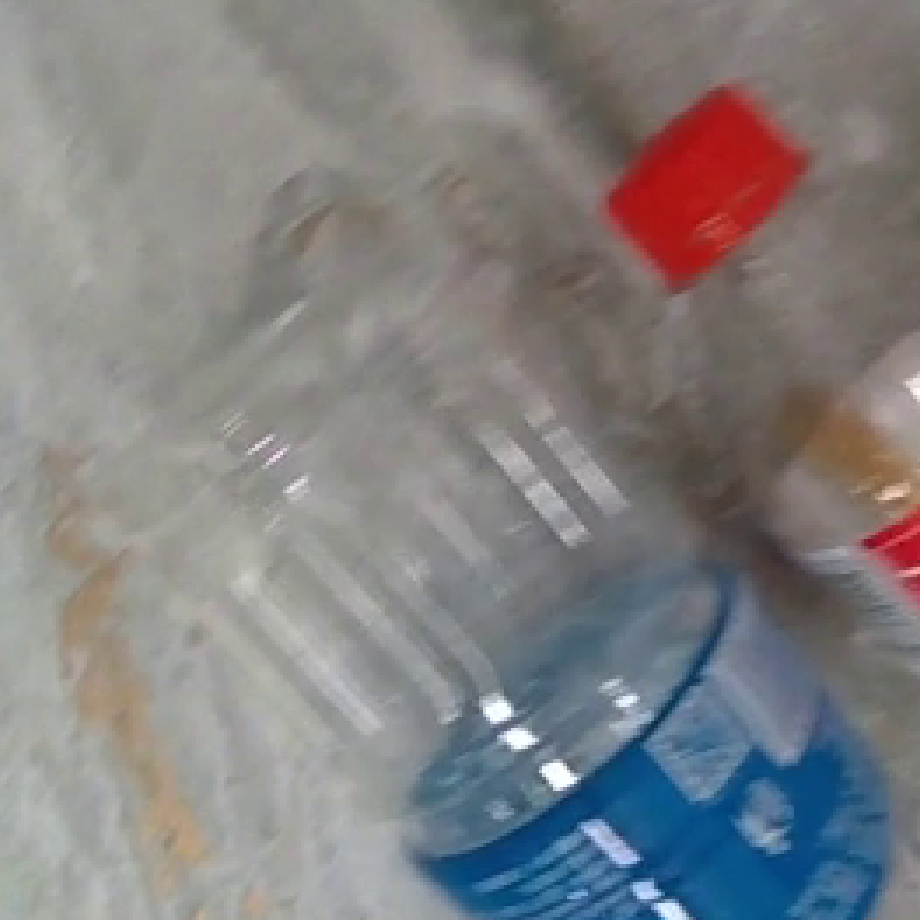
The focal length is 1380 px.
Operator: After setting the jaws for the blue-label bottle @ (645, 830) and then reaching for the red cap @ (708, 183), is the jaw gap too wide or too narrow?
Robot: Too wide
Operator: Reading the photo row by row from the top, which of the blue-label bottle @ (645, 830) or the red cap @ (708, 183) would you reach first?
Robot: The red cap
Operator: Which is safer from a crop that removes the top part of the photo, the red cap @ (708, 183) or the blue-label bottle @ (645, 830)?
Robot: The blue-label bottle
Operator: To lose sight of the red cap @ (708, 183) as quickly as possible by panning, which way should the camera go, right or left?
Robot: Left
